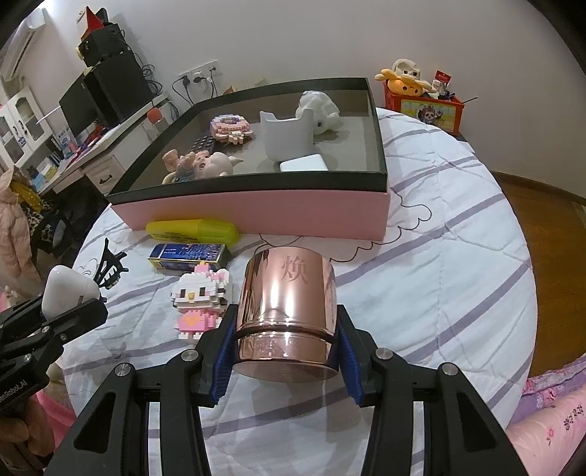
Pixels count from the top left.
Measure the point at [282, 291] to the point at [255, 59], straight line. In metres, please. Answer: 1.190 m
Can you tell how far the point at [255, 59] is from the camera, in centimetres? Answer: 87.1 cm
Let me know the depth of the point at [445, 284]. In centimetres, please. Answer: 13.2 cm
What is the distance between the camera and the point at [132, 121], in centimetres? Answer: 82.2 cm
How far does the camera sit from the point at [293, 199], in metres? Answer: 0.154 m
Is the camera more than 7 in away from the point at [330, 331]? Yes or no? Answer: No
